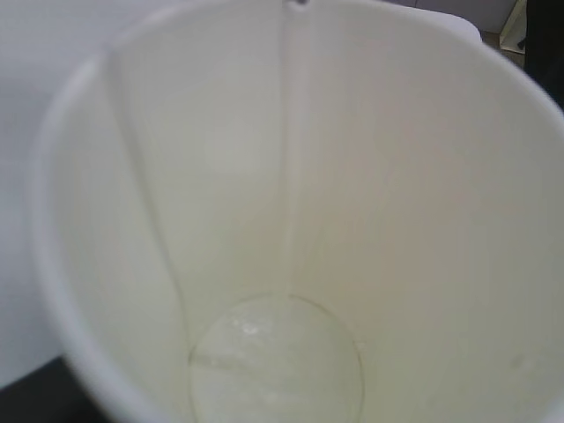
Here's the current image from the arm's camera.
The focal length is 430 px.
How far is point (30, 71) away from point (76, 14), in centimeters? Around 9cm.
Is point (35, 60) more in the foreground than point (11, 296)? (yes/no) No.
Between point (1, 342) and point (76, 14), how much farther out is the latter, in centimeters? Around 19cm.
How far from point (11, 296) is point (1, 342), in centimeters? Around 2cm.
Where along the depth axis is point (30, 71), counting from the camera, in centimeters? Around 31cm.
Point (66, 18) is less than 20cm from camera, true? (yes/no) No.
